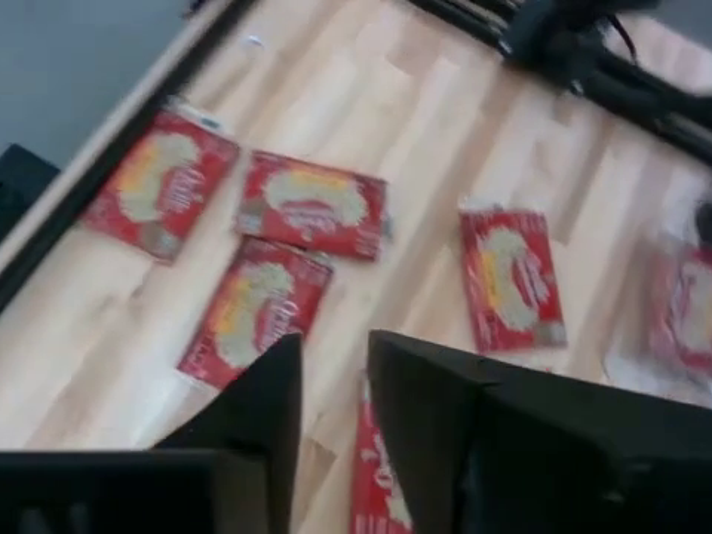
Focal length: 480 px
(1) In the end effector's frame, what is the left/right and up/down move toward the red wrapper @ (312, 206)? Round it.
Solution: 1 cm to the right; 6 cm down.
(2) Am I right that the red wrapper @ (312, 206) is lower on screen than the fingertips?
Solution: No.
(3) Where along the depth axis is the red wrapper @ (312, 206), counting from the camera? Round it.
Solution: ~55 cm.
